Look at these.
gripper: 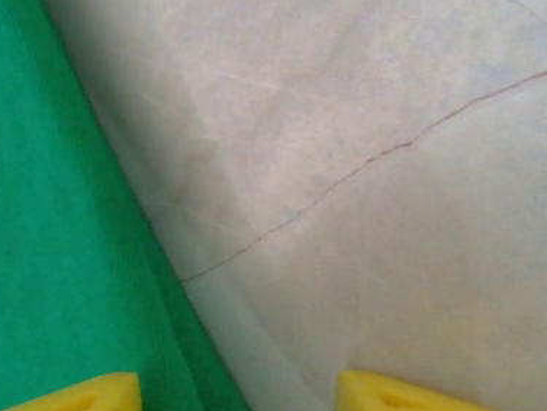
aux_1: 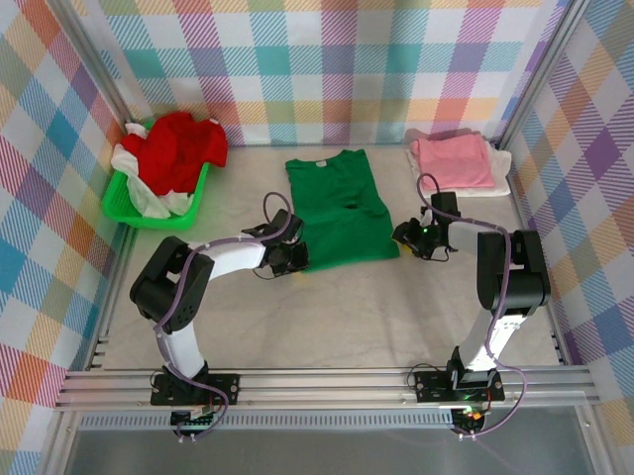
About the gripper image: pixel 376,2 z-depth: 74 millimetres.
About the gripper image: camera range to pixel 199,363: 101 millimetres.
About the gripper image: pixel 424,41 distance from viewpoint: 72 millimetres.
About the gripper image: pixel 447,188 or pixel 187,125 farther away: Pixel 187,125.
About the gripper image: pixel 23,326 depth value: 129 millimetres.
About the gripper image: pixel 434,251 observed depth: 79 millimetres.
